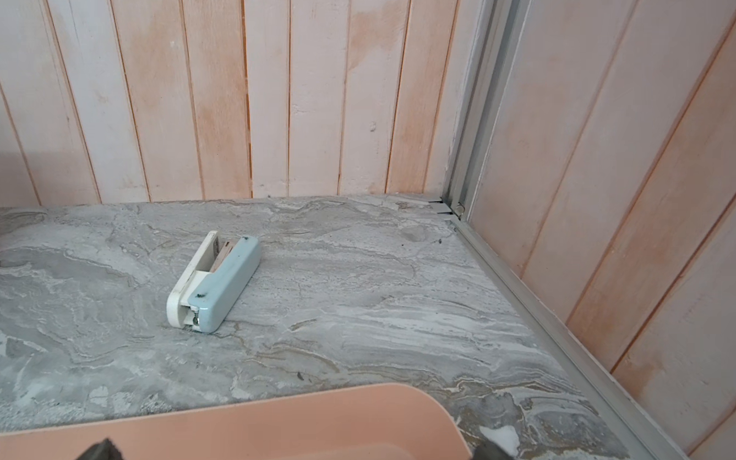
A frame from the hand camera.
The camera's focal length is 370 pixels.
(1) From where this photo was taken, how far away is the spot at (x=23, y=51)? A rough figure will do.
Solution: About 34 cm.
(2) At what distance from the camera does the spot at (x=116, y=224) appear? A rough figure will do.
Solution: About 37 cm.
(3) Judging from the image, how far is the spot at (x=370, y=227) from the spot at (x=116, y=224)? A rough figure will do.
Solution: About 28 cm.
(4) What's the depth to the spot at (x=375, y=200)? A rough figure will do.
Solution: About 48 cm.
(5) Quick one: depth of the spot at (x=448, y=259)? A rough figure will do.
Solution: About 38 cm.
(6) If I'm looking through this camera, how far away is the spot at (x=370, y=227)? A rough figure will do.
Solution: About 42 cm.
